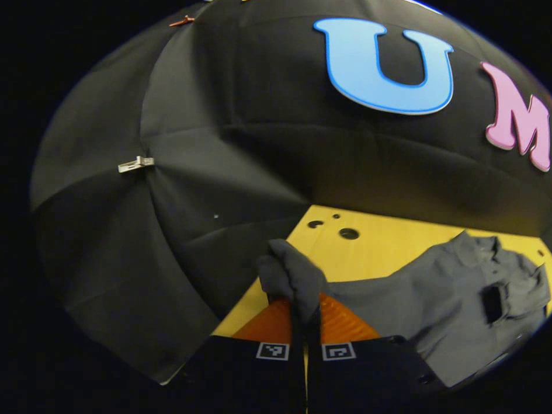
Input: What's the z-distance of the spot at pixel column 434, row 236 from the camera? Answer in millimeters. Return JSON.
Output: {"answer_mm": 377}
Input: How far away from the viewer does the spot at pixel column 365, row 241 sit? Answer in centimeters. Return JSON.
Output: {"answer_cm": 41.0}
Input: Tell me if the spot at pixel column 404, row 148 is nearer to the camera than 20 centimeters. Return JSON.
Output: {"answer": false}
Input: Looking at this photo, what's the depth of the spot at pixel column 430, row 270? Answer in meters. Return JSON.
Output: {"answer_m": 0.265}
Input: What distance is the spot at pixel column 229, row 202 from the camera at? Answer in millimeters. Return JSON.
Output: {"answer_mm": 551}
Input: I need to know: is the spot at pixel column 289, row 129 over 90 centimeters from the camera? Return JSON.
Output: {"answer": false}
